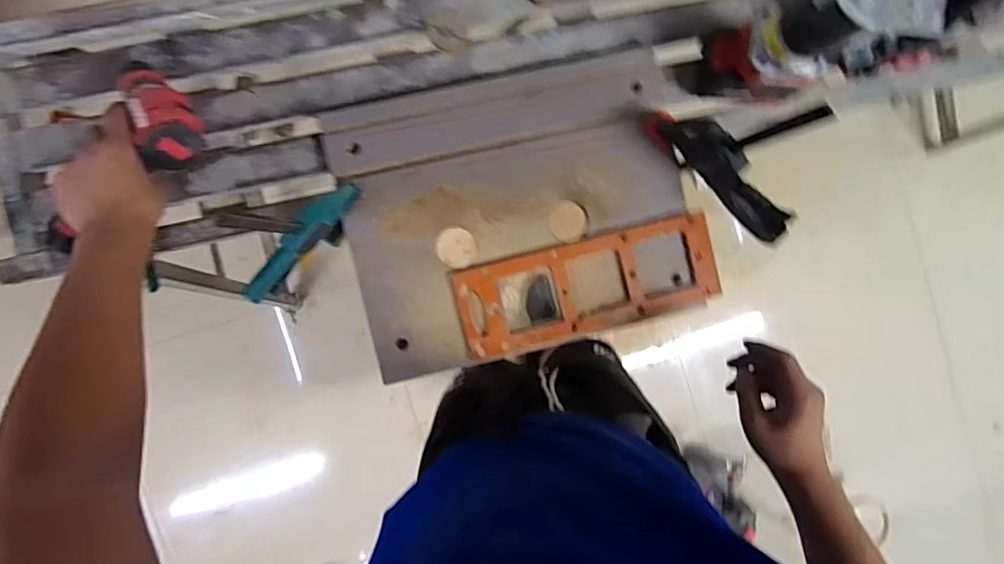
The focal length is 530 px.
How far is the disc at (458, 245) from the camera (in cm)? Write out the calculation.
Edges: (434, 247), (477, 247)
Real size: about 5.3 cm
Size in the image = 477 - 434 = 43 px
Distance = focal length * real size / size in the image = 530 * 5.3 / 43 = 65.3 cm
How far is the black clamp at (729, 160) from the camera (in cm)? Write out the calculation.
Edges: (648, 114), (832, 114)
Real size: about 19.5 cm
Size in the image = 832 - 648 = 184 px
Distance = focal length * real size / size in the image = 530 * 19.5 / 184 = 56.2 cm
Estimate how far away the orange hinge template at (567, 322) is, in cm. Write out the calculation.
Edges: (458, 318), (713, 252)
Real size: about 32.6 cm
Size in the image = sqrt((713 - 458)^2 + (318 - 252)^2) = 263 px
Distance = focal length * real size / size in the image = 530 * 32.6 / 263 = 65.7 cm
